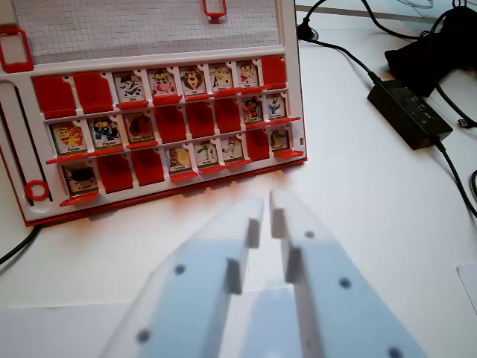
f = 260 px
the black power brick at (421, 127) span: 13 cm
estimated width of the black power brick at (421, 127): 6 cm
closer to viewer the red flap-board game vs the black power brick at (421, 127): The red flap-board game
spatial distance the black power brick at (421, 127) to the red flap-board game at (133, 102): 38 cm
